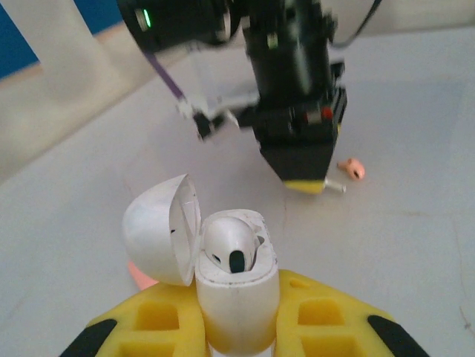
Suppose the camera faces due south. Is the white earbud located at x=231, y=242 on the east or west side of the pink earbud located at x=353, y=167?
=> east
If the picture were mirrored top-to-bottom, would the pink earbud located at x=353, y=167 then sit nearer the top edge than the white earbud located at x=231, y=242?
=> no
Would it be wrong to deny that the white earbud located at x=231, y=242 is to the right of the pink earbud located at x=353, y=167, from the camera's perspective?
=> no
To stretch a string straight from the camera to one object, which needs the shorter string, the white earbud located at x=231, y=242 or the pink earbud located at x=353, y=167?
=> the white earbud
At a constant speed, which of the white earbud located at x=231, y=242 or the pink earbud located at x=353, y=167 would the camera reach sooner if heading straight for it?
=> the white earbud
